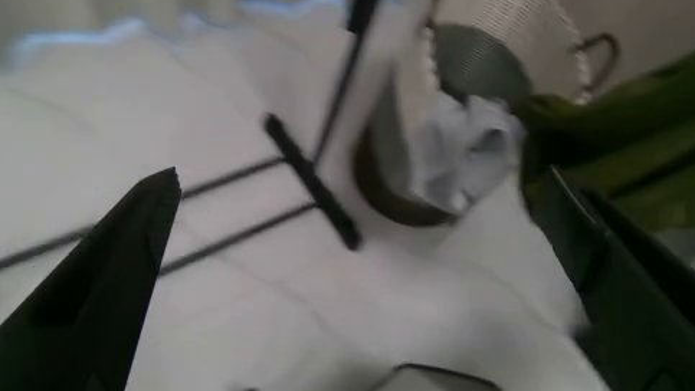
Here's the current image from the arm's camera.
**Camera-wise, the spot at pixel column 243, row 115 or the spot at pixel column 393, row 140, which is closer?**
the spot at pixel column 393, row 140

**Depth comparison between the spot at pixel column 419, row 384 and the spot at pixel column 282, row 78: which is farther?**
the spot at pixel column 282, row 78

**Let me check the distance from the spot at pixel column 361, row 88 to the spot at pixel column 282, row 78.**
232 millimeters

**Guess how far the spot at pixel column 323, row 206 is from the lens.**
1077 millimeters

